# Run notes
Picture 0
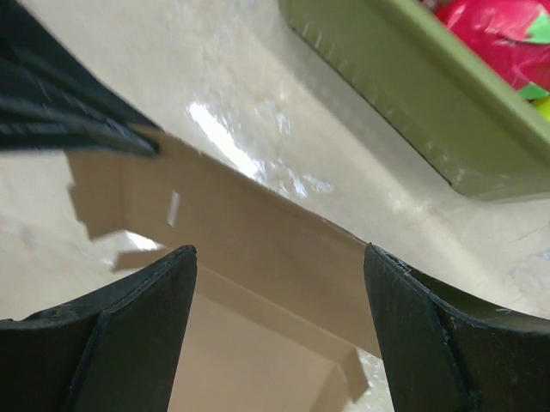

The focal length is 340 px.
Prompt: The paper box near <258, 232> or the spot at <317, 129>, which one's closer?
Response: paper box near <258, 232>

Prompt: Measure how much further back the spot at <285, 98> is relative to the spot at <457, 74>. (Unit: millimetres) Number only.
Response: 162

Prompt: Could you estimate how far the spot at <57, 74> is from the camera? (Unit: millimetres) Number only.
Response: 130

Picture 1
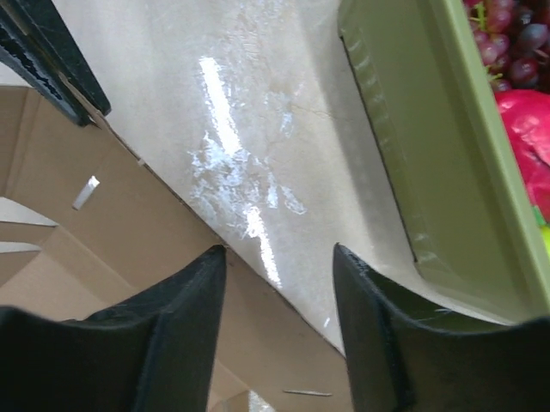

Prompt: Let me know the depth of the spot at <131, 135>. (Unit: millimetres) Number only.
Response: 298

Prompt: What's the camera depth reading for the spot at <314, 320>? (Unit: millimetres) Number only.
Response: 316

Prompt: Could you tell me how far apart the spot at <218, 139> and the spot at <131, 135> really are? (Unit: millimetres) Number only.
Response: 77

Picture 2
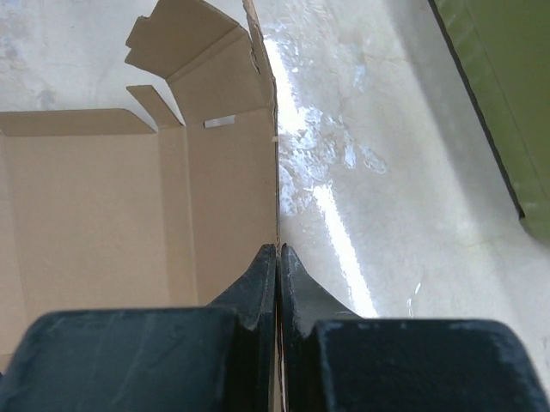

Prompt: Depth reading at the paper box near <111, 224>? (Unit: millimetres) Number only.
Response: 274

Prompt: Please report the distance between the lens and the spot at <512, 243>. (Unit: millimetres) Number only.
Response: 288

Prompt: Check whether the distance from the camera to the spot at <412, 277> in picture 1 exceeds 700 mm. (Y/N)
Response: N

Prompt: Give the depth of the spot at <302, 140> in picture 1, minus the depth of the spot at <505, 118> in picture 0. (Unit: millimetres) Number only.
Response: 131

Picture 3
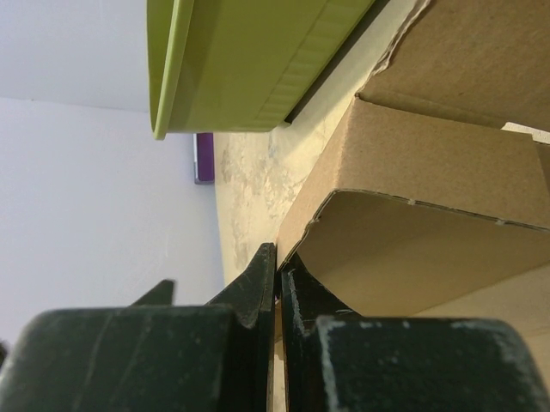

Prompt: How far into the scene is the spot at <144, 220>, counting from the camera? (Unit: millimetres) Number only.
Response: 770

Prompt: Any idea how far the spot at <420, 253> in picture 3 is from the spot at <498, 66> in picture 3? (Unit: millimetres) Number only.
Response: 87

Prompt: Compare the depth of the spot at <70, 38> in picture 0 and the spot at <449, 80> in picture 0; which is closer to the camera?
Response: spot at <449, 80> in picture 0

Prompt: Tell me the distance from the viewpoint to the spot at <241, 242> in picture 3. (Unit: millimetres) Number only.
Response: 641

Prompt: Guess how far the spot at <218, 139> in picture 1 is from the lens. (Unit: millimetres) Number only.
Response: 311

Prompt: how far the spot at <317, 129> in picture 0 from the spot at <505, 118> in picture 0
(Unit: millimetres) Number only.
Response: 188

